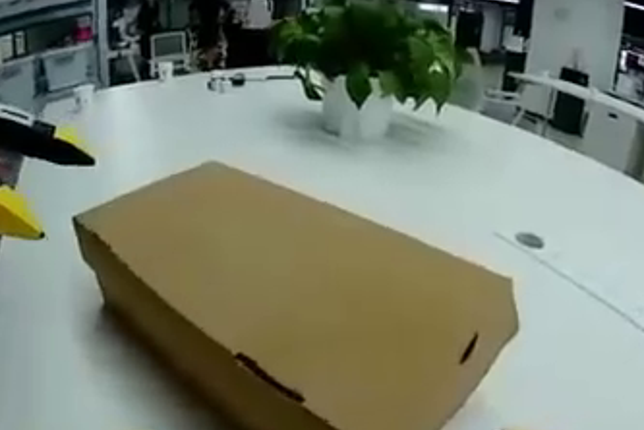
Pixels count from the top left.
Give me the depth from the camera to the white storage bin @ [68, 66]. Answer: Roughly 176.4 centimetres.
